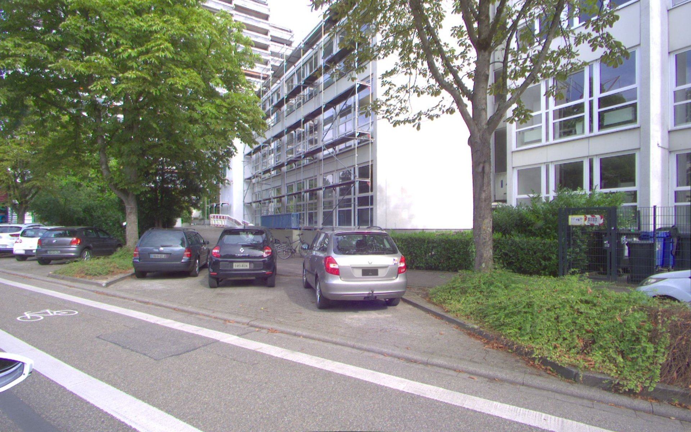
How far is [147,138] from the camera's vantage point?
1492 centimetres

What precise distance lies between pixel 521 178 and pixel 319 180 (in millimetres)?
10541

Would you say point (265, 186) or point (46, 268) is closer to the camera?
point (46, 268)

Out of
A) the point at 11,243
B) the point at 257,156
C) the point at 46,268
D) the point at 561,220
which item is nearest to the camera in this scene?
the point at 561,220

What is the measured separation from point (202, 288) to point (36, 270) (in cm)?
744

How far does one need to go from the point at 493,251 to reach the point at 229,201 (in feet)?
94.1

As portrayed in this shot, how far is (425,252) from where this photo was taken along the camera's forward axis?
39.5 feet

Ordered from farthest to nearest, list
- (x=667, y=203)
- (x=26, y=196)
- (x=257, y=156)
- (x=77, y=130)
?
(x=257, y=156) → (x=26, y=196) → (x=77, y=130) → (x=667, y=203)

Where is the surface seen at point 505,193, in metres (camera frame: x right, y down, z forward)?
(8.43, -1.50, 18.71)

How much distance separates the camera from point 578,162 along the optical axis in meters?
14.9

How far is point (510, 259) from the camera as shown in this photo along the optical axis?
10526 millimetres

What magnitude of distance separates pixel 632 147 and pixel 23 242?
25.0 metres

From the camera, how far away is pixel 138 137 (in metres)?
13.4

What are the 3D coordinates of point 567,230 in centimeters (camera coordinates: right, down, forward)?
(600, 21, 957)

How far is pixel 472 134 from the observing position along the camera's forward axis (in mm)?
6846

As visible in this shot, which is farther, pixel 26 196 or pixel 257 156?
pixel 257 156

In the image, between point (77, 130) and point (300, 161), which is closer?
point (77, 130)

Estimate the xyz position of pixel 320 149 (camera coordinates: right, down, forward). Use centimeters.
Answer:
(-134, -376, 1889)

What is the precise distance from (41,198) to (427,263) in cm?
3064

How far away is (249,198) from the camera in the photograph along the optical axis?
30921mm

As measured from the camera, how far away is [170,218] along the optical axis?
77.1 ft

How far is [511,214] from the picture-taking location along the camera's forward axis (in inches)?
448

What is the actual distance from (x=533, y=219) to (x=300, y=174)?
1479cm
